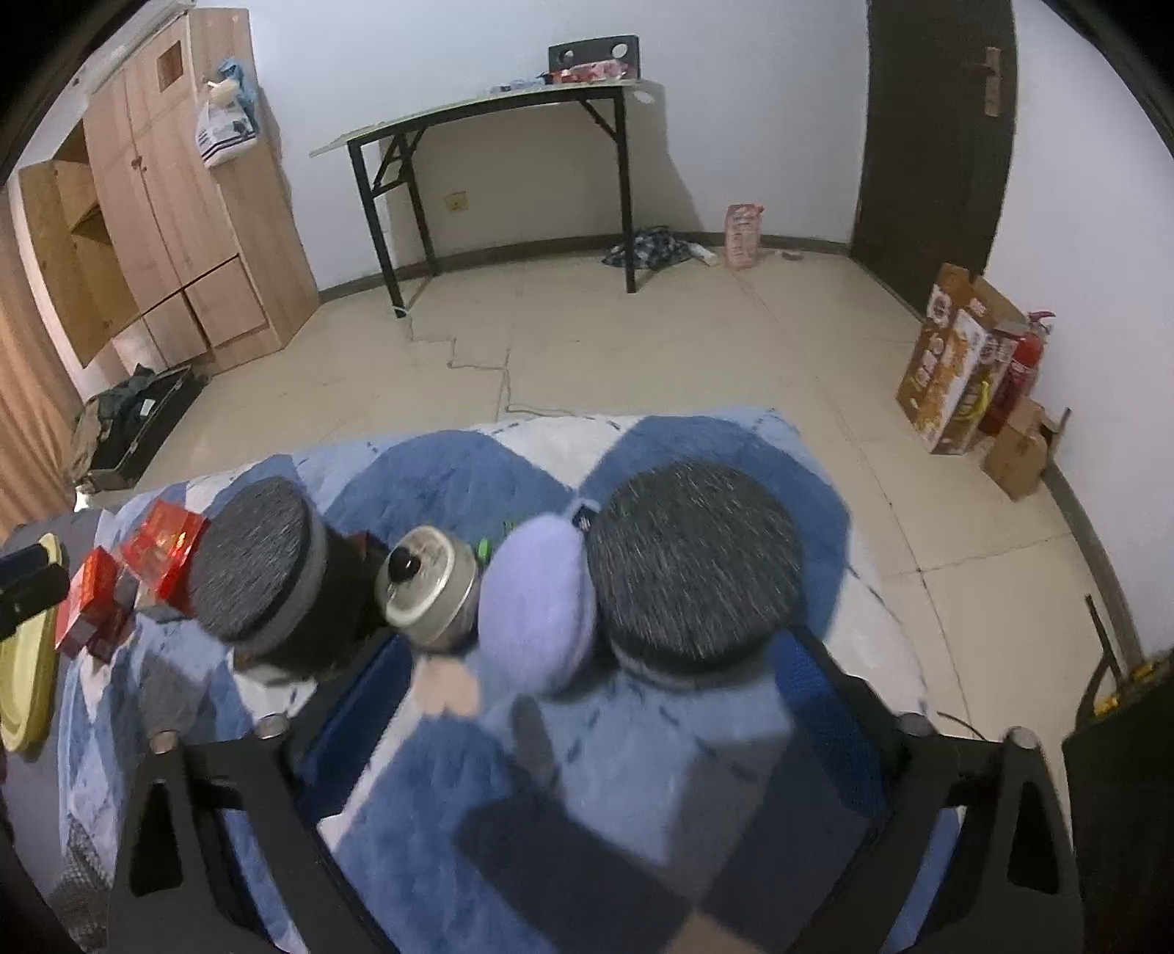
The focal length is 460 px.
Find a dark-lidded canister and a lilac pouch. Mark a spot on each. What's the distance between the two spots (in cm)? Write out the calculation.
Dark-lidded canister: pixel (694, 569), depth ~ 13.1 cm
Lilac pouch: pixel (531, 601), depth ~ 14.1 cm
Gap across the image ~ 5.0 cm
Depth gap = 14.1 - 13.1 = 1.0 cm
Total distance = sqrt(gap across the image**2 + depth gap**2) = sqrt(5.0**2 + 1.0**2) = 5.1 cm
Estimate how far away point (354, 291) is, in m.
1.707
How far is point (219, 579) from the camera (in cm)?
12.7
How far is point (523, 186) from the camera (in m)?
1.485
